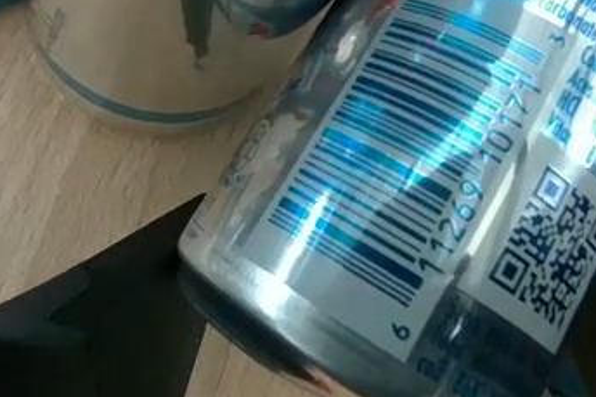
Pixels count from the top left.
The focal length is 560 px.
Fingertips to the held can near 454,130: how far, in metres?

0.045

